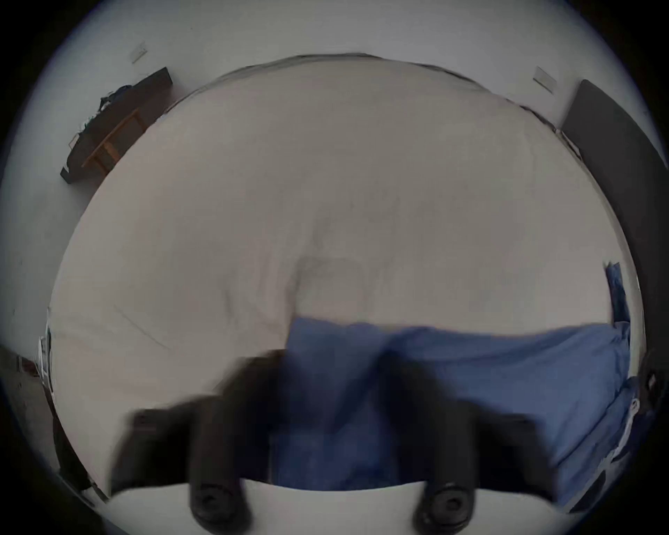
[request] Tell me how far into the scene pixel [219, 115] sits, measured from the camera. Use centimetres. Number only.
[reply] 27.5
[request] Estimate the true distance between pixel [192, 184] and pixel [219, 115]. Use centimetres. Number only.
[reply] 23.9
[request] At what distance from the camera does pixel [494, 261] appear (centimetres)? Number only.
[reply] 12.5
[request] Which has the lower depth value, pixel [188, 383] or pixel [192, 184]?
[reply] pixel [188, 383]
[request] Going by depth from the camera, is pixel [424, 169] the nearer one relative to pixel [505, 318]? Yes or no?
[reply] no
[request] Give the depth of pixel [260, 279] relative to the camera. Use centimetres. Number only.
[reply] 12.7
[request] what is distance between pixel [260, 279] and pixel [188, 383]
Use centimetres. Number only.
[reply] 9.4
